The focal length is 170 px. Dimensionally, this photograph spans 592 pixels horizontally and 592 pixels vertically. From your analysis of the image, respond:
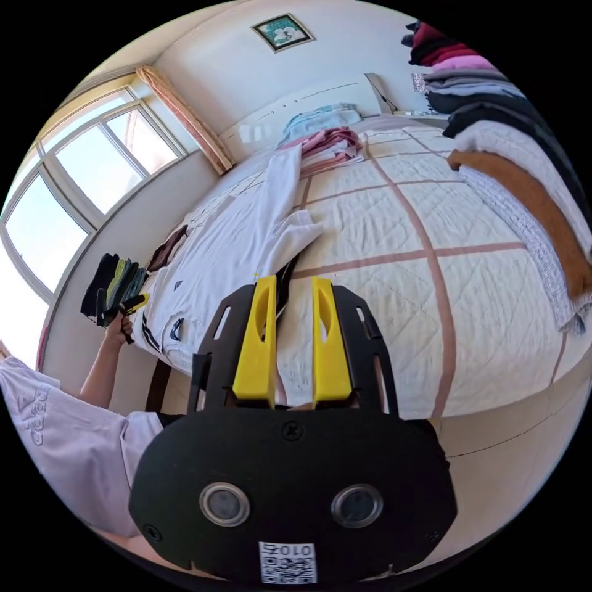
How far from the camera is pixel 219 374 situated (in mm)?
65

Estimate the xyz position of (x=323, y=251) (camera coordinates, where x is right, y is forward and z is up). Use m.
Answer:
(0.046, 0.285, 0.088)

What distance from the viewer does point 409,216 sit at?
23.9 cm

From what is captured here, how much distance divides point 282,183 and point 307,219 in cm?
23.9

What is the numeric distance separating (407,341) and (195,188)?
2630 millimetres

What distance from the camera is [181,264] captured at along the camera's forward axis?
0.63 metres

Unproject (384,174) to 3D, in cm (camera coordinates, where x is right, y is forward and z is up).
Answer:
(23.4, 34.9, 34.4)

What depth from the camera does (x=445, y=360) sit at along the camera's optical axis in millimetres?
142

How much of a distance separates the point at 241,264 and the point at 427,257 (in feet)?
1.20

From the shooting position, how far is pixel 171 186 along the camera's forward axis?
4.788 feet

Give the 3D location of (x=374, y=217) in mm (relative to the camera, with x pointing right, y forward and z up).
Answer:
(140, 273, 155)

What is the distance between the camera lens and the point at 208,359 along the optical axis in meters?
0.07

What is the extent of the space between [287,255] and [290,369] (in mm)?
184

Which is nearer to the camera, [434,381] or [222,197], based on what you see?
[434,381]

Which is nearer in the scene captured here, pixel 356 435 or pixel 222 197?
pixel 356 435

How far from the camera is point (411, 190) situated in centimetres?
27.2

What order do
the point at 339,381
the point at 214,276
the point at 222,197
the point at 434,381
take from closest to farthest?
the point at 339,381 < the point at 434,381 < the point at 214,276 < the point at 222,197

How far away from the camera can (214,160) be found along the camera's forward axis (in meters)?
1.81

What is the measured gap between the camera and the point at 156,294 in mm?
609

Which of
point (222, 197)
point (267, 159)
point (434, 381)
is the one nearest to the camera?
point (434, 381)

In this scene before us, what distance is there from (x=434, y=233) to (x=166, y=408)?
2.33 metres

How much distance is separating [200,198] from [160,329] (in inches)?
83.84

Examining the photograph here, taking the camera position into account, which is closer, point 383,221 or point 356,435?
point 356,435
